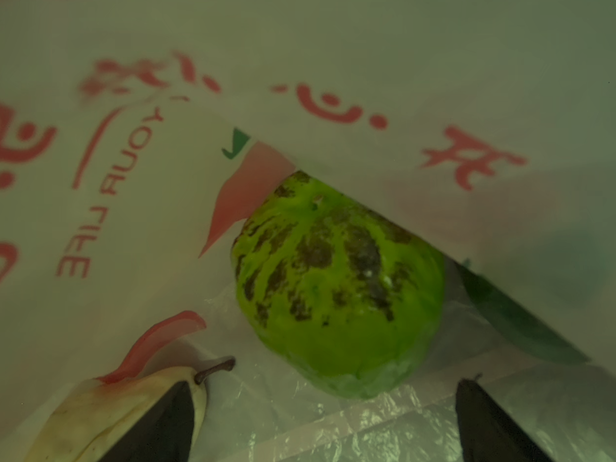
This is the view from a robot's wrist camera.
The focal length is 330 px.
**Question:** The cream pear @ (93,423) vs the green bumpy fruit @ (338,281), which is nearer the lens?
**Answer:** The green bumpy fruit is closest.

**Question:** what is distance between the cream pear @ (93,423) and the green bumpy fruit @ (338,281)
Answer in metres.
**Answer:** That's roughly 0.130 meters.

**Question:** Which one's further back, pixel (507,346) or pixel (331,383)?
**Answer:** Pixel (507,346) is the more distant one.

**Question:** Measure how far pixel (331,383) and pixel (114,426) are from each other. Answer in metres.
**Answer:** About 0.107 meters, straight-line.

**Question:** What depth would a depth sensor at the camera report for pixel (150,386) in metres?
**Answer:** Depth: 0.156 meters.

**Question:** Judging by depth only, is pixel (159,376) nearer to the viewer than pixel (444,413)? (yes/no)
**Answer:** No.

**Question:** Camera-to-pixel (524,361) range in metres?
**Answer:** I'd estimate 0.126 meters.

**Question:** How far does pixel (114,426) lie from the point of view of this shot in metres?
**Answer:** Approximately 0.146 meters.

